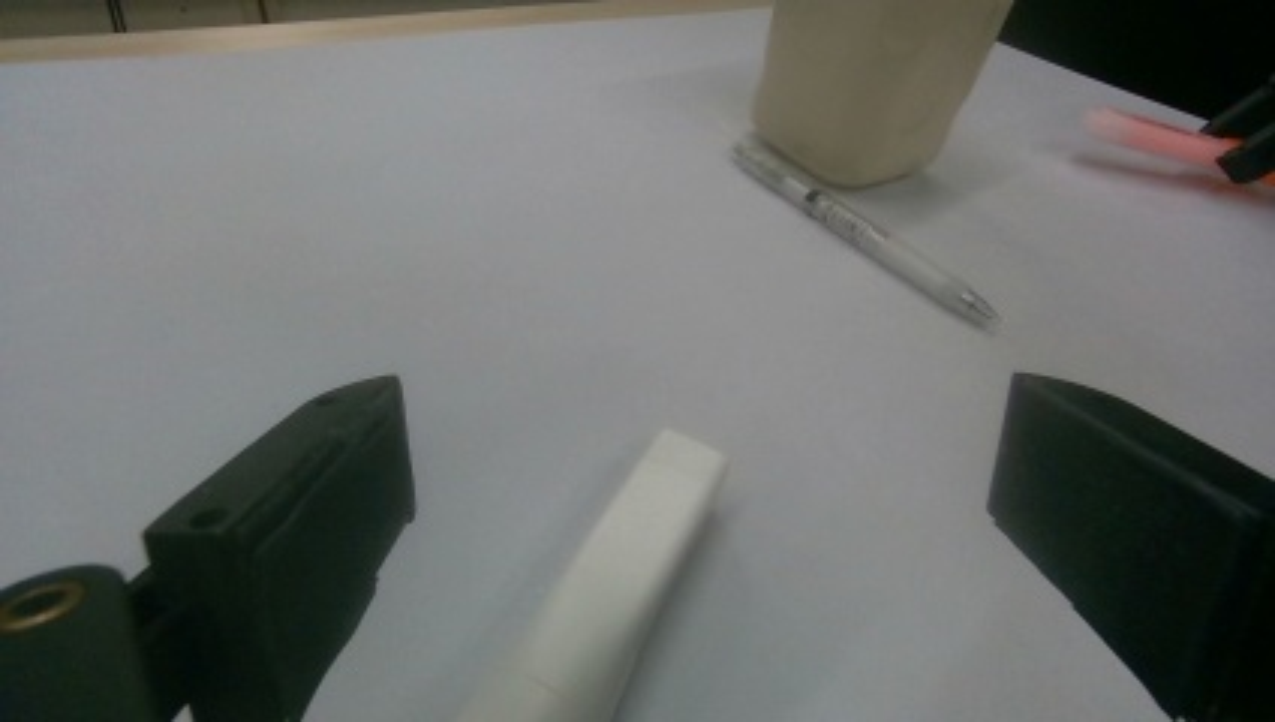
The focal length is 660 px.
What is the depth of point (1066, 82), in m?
0.503
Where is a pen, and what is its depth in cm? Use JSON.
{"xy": [825, 209], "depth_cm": 28.8}
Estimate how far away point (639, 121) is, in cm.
34.5
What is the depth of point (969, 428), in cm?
21.1
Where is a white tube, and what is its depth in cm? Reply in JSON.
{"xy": [560, 681], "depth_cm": 11.6}
